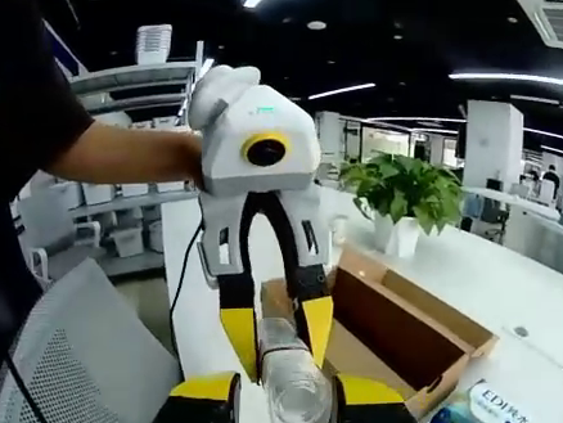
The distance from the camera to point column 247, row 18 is 265.6 centimeters.
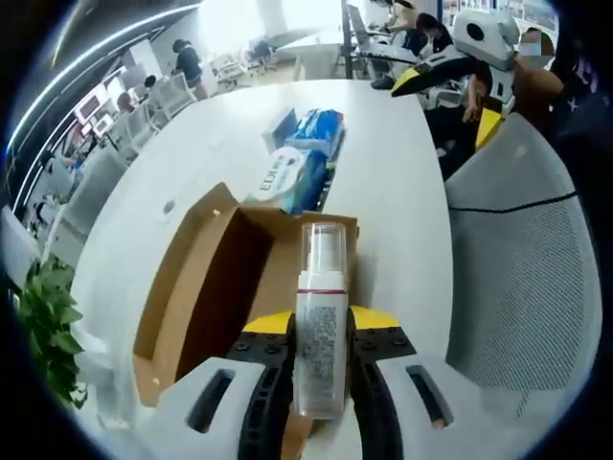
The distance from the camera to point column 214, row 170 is 44.8 centimeters.
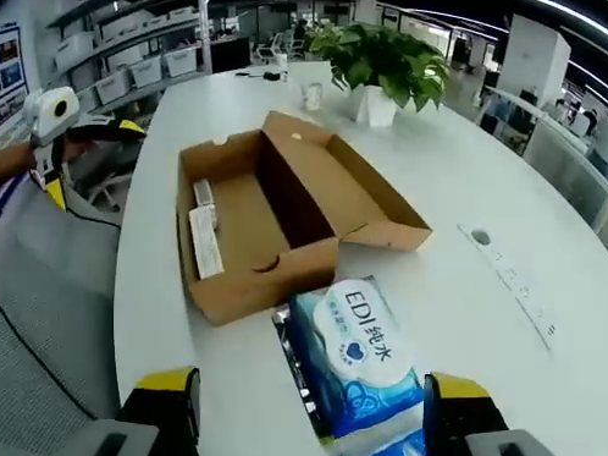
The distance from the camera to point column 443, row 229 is 39.3 centimeters.
